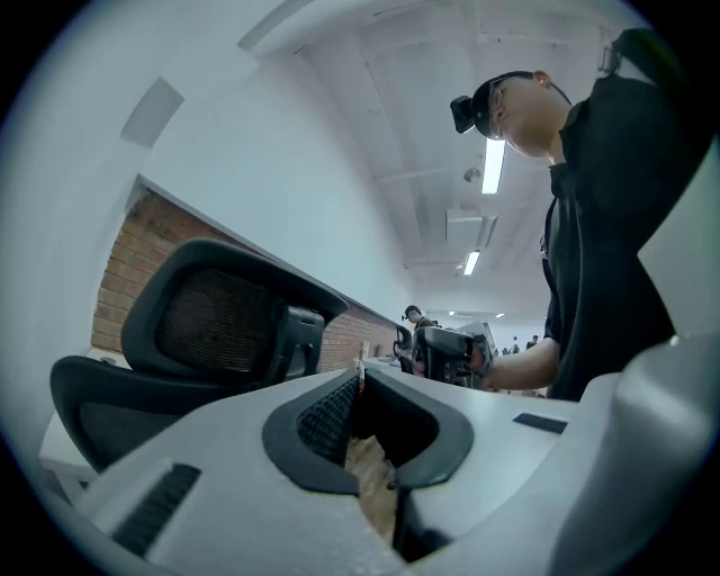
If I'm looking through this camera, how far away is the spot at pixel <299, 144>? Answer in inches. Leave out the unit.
38.8
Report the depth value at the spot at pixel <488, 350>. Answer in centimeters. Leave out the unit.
22.4
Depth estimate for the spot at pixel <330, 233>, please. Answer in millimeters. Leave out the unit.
1410
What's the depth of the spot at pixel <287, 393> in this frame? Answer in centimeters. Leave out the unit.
7.2
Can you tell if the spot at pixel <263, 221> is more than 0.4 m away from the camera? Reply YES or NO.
YES
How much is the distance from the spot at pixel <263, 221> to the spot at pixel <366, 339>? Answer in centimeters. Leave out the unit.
199.3
